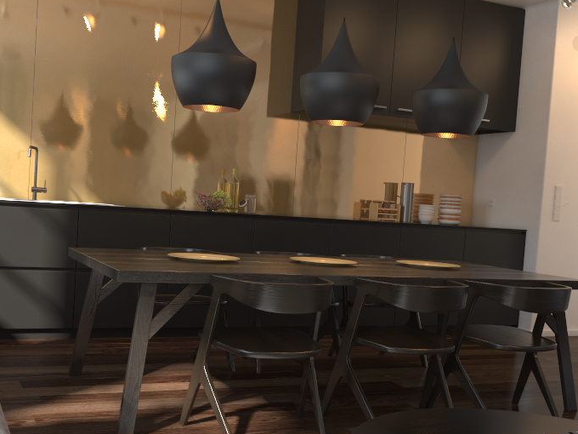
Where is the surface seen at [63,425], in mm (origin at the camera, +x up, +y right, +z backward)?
(-865, -939, -3053)

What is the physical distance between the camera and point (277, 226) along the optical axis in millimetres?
5476

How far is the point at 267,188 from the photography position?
620 centimetres

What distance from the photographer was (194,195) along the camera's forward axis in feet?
19.4

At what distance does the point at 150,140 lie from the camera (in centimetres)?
574

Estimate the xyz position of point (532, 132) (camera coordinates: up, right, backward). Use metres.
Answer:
(0.71, 2.06, -6.53)

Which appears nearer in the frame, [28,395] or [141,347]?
[141,347]

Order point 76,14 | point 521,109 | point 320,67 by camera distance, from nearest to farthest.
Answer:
1. point 320,67
2. point 76,14
3. point 521,109

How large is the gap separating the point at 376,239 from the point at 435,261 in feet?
3.79

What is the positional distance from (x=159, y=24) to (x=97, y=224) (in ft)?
5.76

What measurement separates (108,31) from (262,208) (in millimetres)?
1825

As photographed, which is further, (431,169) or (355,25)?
(431,169)

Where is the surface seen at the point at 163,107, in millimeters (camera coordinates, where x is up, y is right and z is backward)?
(840, -967, -5774)

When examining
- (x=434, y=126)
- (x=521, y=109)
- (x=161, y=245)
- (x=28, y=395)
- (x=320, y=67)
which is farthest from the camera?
(x=521, y=109)

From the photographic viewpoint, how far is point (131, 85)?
18.6ft

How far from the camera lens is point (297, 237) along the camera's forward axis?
5549 millimetres

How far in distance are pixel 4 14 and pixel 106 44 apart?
0.74 meters

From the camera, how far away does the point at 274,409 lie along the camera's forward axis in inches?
139

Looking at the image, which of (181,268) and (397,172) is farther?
(397,172)

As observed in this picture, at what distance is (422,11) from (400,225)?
5.77 ft

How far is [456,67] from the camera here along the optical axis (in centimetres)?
419

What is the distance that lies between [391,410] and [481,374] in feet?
4.01

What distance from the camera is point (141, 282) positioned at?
3.02 m
